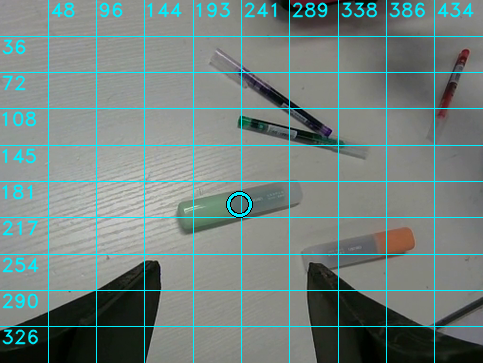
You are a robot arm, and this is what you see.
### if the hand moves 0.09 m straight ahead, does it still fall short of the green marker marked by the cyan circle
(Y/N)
Y

